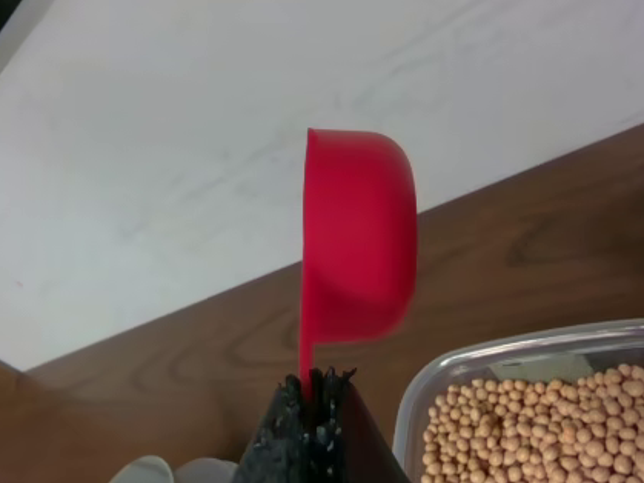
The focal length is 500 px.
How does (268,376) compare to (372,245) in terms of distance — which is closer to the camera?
(372,245)

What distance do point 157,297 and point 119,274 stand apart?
6.3 centimetres

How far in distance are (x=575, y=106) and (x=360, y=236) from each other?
0.383m

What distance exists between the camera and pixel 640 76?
1.252 ft

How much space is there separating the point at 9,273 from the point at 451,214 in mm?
665

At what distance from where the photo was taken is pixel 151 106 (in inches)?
18.69

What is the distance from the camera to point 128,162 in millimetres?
531

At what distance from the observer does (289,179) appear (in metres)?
0.508

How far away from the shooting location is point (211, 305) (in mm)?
674

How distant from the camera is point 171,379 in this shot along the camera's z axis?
61.6 centimetres

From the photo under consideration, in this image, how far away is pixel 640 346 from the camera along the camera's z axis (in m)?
0.236

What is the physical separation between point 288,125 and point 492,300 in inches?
9.28

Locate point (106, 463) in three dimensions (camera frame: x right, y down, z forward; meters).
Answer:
(-0.261, 0.270, 0.588)

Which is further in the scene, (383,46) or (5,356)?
(5,356)

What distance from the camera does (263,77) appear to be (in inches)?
17.05

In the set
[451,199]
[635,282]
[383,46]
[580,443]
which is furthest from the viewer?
[451,199]

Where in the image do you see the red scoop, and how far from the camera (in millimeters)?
(360, 234), 95 millimeters

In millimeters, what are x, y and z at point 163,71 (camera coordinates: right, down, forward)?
(-143, -153, 445)
